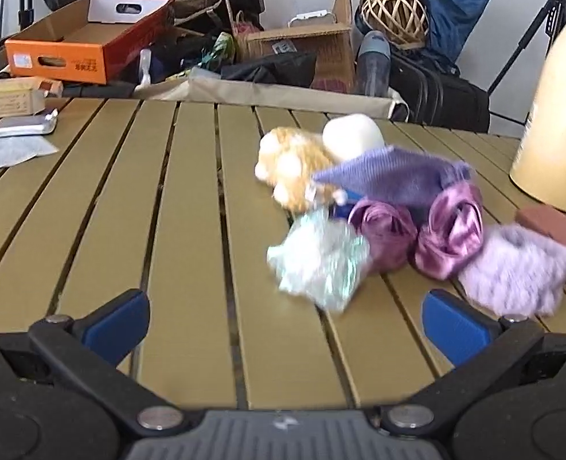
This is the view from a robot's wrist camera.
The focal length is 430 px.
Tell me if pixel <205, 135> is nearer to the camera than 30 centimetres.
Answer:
No
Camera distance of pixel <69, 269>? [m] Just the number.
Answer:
0.290
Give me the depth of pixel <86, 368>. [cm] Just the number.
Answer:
7.4
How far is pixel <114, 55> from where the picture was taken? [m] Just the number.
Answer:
0.643
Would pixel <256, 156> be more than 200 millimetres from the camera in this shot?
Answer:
Yes
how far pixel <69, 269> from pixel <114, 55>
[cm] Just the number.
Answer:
49.6
